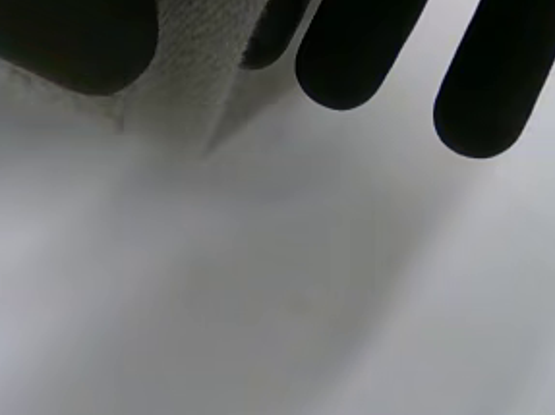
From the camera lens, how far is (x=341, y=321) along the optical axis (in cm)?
24.3

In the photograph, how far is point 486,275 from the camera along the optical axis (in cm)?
26.2

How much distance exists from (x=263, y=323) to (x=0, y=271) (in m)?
0.079

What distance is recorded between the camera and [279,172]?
247 mm

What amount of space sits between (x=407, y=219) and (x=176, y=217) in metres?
0.076

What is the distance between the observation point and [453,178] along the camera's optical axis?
0.264m

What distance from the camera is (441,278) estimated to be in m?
0.256

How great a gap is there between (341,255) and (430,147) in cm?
5.1

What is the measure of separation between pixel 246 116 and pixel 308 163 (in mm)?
25

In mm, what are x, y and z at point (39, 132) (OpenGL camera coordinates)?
(-74, 23, -233)

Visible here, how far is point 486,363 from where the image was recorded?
0.255 meters

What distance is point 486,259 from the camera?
263 mm

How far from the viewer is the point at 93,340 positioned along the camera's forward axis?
22.2 centimetres

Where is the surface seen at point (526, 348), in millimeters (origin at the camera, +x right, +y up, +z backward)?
(82, -46, -261)

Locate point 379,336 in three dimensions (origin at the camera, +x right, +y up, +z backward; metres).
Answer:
(0.032, -0.040, -0.246)

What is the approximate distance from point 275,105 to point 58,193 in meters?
0.076

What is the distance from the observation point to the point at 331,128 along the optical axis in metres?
0.256

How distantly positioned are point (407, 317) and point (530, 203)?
0.212ft
